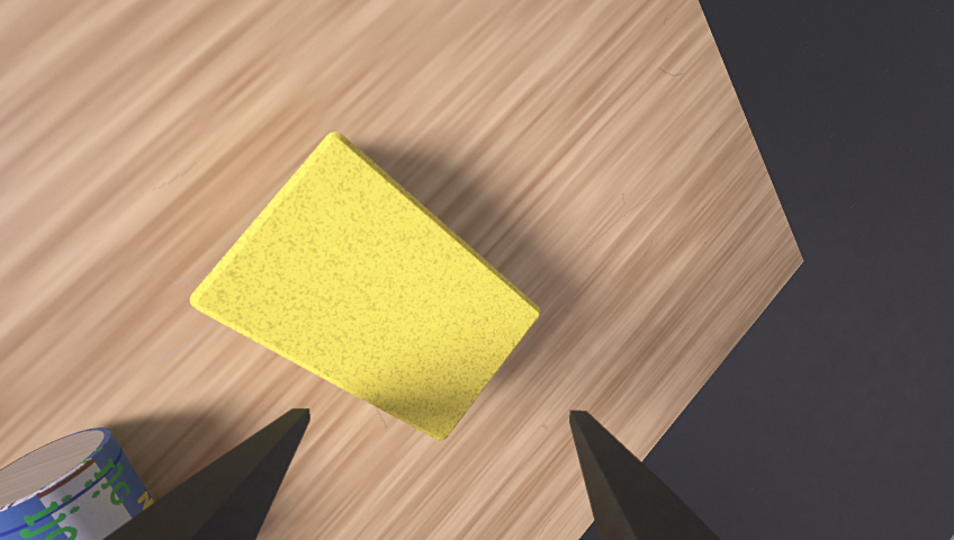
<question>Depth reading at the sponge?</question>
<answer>It's about 124 mm away.</answer>
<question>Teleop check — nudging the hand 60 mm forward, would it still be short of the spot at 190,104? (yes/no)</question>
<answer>No.</answer>
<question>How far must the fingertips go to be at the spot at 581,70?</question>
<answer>The fingertips are 152 mm from the spot at 581,70.</answer>
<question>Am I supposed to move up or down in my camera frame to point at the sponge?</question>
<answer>The answer is up.</answer>
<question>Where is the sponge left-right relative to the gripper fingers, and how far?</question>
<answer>Roughly 22 mm to the left for the sponge.</answer>
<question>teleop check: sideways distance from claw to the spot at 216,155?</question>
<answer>My estimate is 73 mm to the left.</answer>
